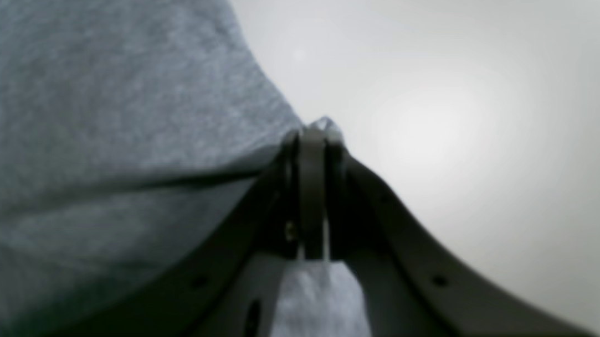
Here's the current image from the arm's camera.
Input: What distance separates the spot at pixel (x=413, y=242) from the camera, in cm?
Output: About 6.5 cm.
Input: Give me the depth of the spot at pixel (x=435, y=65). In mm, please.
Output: About 182 mm.
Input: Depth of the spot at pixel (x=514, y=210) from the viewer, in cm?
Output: About 17.8 cm.
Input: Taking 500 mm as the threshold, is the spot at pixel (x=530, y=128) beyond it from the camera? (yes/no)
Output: No.
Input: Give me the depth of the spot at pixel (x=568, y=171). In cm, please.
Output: About 19.0 cm.
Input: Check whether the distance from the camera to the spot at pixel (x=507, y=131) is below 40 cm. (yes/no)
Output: Yes.
